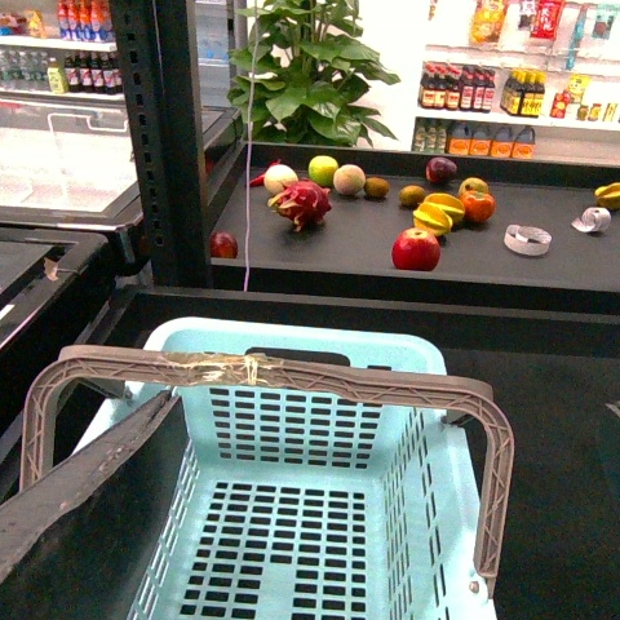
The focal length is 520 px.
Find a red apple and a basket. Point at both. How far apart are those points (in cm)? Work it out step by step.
Red apple: at (415, 251), depth ≈ 101.5 cm
Basket: at (326, 504), depth ≈ 58.6 cm
Gap in the image plane ≈ 37.9 cm
Depth gap = 101.5 - 58.6 = 42.9 cm
Straight-line distance = √(gap in the image plane² + depth gap²) = √(37.9² + 42.9²) = 57.2 cm
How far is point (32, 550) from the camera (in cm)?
6.2
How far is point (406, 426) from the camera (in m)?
0.539
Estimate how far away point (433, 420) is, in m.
0.449
